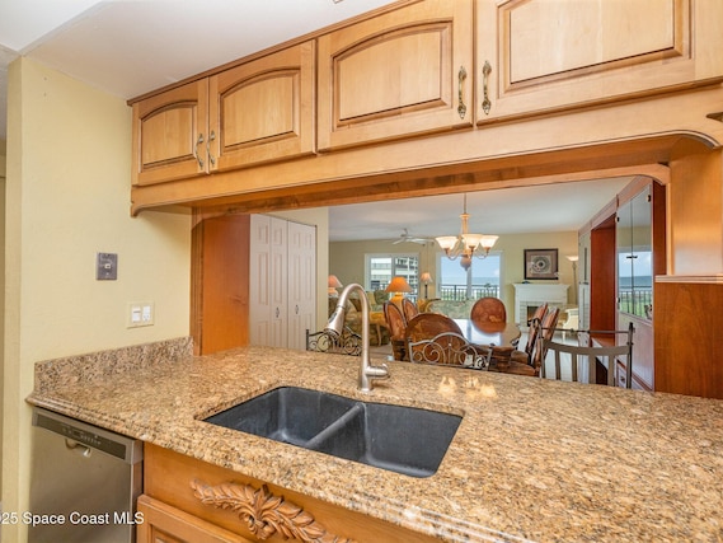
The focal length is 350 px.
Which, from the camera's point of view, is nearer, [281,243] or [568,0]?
[568,0]

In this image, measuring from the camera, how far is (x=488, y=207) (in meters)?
4.92

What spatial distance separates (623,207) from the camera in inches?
111

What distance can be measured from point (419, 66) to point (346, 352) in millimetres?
2154

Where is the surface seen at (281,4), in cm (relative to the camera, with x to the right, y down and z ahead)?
(-23, -78, 103)

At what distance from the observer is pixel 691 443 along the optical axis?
80cm

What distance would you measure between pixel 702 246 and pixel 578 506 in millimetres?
659

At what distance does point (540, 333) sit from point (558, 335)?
4849 millimetres

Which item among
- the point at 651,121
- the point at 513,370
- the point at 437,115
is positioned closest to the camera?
the point at 651,121

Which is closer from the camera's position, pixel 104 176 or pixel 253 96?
pixel 253 96

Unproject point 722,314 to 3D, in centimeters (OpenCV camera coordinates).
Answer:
(113, 13, 103)

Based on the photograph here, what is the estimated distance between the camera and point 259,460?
80cm

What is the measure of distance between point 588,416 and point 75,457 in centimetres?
162

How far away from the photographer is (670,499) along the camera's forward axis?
605 mm

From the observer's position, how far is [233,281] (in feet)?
6.63

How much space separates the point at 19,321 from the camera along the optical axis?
4.31 ft

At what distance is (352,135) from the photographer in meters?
1.06

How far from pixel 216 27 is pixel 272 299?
3.19 m

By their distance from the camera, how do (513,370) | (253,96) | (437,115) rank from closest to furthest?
(437,115) → (253,96) → (513,370)

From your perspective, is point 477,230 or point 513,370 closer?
point 513,370

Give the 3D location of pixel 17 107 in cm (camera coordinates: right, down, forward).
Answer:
(-124, -59, 132)

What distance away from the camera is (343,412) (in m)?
1.25

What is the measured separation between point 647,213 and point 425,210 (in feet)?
10.5
